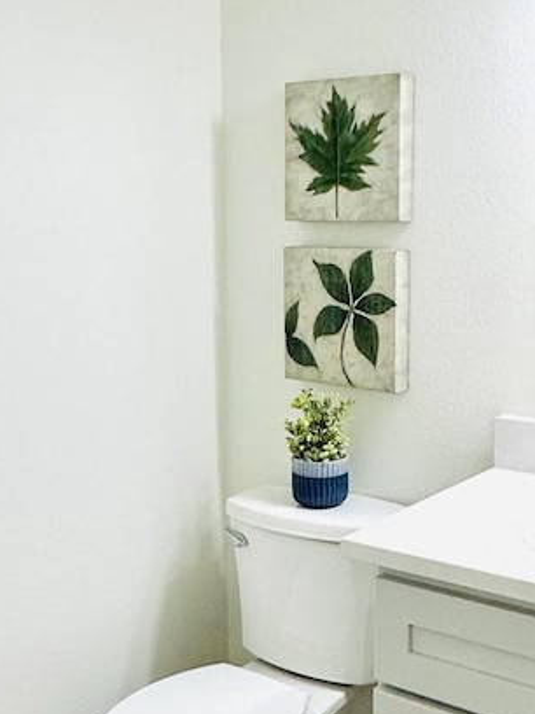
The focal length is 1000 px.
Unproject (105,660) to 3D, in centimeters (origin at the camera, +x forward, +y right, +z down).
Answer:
(231, -37, 69)

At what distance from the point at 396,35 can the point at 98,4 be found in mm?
639

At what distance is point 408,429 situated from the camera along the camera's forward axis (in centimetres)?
224

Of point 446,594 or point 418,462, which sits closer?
point 446,594

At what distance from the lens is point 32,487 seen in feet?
6.93

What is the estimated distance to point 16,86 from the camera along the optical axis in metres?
2.01

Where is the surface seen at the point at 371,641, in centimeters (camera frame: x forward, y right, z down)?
(208, 22, 59)

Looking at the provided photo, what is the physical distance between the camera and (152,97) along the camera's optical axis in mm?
2295

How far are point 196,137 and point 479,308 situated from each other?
2.70 feet

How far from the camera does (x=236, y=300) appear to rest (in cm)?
251

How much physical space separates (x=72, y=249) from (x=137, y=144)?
30 cm

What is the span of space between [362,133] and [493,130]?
0.30 m

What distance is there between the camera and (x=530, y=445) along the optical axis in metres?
2.02

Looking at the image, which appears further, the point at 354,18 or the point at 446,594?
the point at 354,18

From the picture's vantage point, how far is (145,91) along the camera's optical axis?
2277 millimetres

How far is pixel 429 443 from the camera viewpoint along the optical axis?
221cm

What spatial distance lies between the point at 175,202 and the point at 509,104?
0.82 metres

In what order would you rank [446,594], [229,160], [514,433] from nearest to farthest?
1. [446,594]
2. [514,433]
3. [229,160]

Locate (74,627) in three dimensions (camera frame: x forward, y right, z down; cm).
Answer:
(223, -42, 59)

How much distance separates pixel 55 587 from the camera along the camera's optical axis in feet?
7.14

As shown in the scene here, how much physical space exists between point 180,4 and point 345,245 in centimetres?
69

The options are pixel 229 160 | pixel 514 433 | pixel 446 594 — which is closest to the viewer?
pixel 446 594
